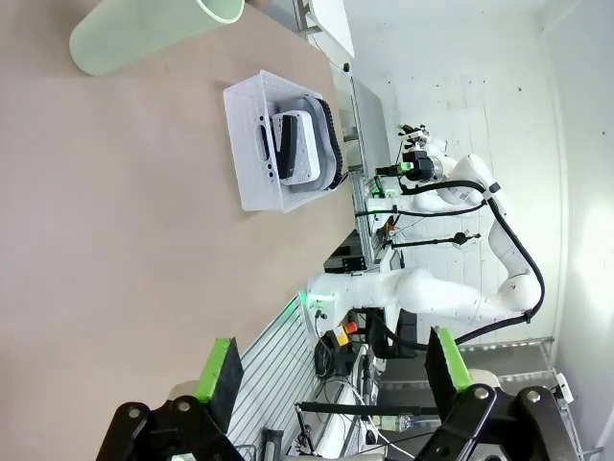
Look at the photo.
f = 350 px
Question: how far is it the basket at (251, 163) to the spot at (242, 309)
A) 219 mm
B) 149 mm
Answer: A

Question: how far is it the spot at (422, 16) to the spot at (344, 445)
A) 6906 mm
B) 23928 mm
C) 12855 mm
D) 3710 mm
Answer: D

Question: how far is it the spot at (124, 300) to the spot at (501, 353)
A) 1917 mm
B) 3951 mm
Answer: B

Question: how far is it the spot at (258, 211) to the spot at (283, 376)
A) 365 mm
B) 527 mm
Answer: B

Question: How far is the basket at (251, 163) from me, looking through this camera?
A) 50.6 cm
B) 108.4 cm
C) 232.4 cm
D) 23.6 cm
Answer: A

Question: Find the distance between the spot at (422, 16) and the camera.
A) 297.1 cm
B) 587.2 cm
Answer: A

